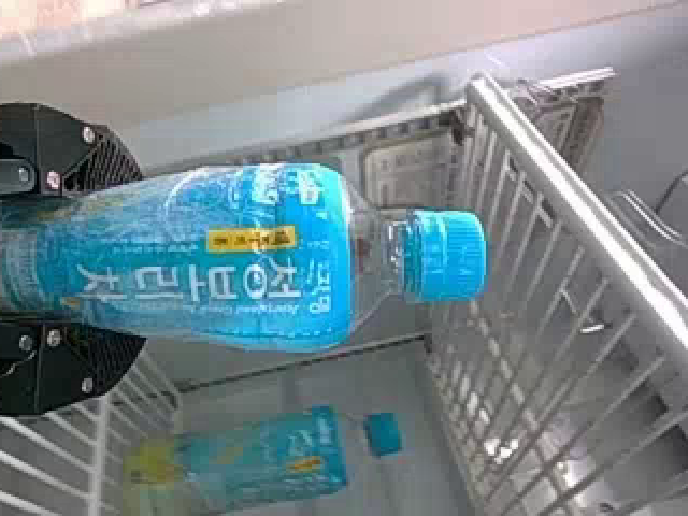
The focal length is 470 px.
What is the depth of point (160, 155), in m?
0.29
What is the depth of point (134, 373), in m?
0.40
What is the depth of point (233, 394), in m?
0.51
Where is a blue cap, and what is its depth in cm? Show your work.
Location: (446, 239)
Edge pixels: (405, 255), (484, 255)
Size in pixels = 484 - 405 = 79 px
Real size ≈ 2.0 cm
Depth = focal length · real size / size in pixels = 470 · 2.0 / 79 = 11.9 cm
